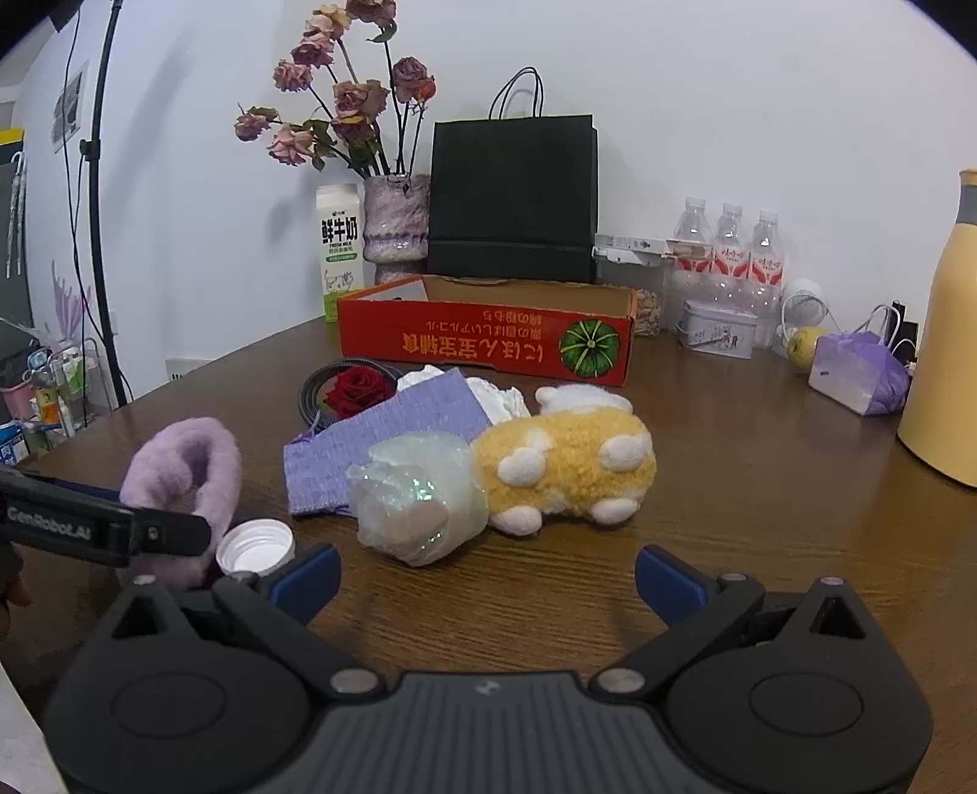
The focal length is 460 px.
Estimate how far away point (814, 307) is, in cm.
54.9
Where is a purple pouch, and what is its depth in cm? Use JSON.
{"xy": [856, 371], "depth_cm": 39.7}
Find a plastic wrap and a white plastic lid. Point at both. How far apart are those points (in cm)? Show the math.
Plastic wrap: pixel (419, 502), depth ≈ 18.4 cm
White plastic lid: pixel (259, 547), depth ≈ 19.5 cm
Offset across the image ≈ 8.6 cm
Depth offset = 19.5 - 18.4 = 1.1 cm
Distance = √(offset across the image² + depth offset²) = √(8.6² + 1.1²) = 8.7 cm
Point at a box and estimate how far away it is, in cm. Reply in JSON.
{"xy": [548, 329], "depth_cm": 42.9}
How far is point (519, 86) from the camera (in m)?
0.59
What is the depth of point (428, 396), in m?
0.32
